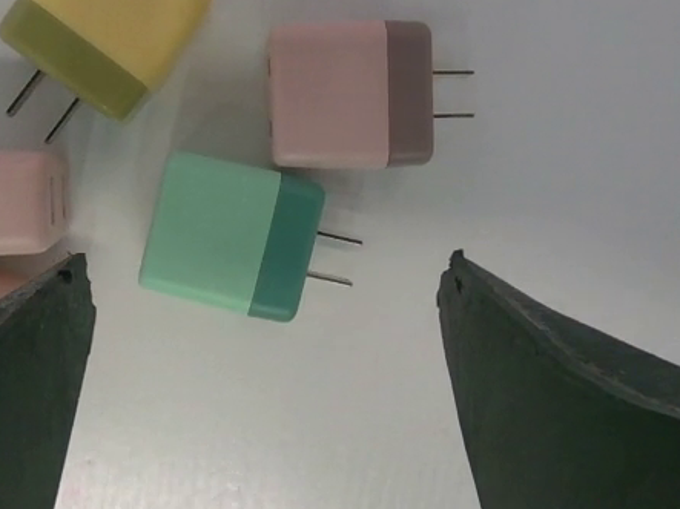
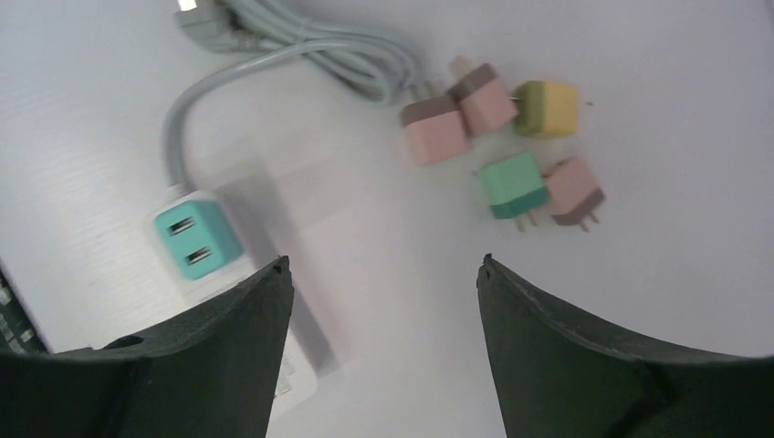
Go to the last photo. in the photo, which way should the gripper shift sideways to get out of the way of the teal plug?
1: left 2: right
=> 2
